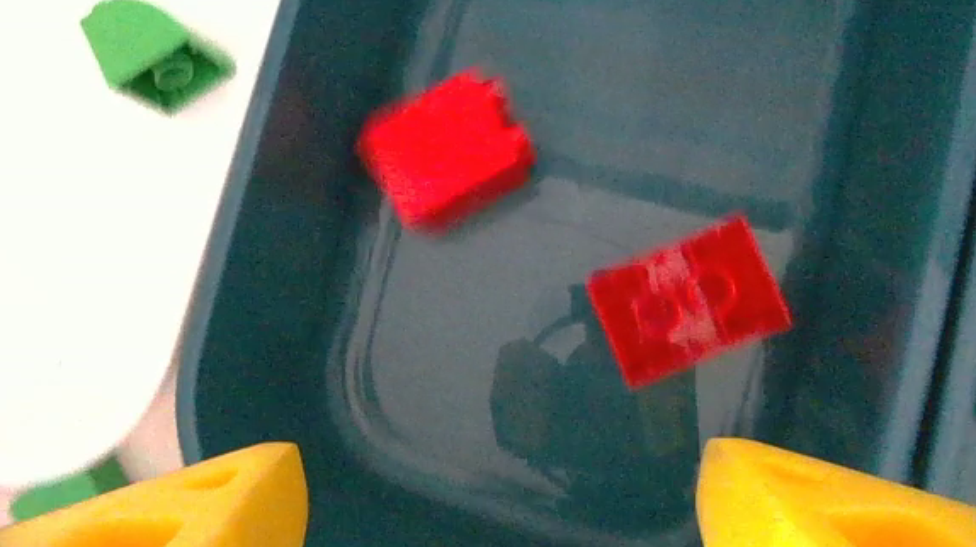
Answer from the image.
**Bucketing x into two bins where bin 0 is the right half, which does the red lego @ (703, 294) fall in, column 1 or column 0?**
column 0

**If the red lego @ (703, 294) gets towed away from the middle of the image, which side goes last, right or left?**
left

